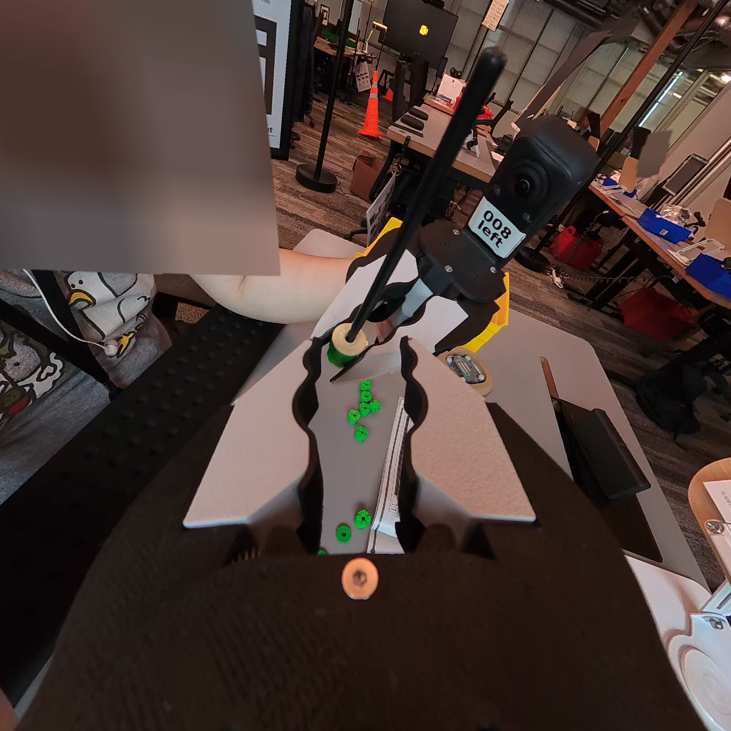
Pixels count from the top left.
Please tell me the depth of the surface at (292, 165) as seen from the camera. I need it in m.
approx. 2.893 m

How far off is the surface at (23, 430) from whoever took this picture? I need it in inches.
approx. 11.4 in

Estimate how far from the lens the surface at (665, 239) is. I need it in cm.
approx. 225.5 cm

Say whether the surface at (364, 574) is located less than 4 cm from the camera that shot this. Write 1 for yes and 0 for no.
0

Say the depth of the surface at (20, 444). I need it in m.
approx. 0.294 m

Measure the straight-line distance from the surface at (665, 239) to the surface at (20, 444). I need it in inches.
approx. 132.2 in

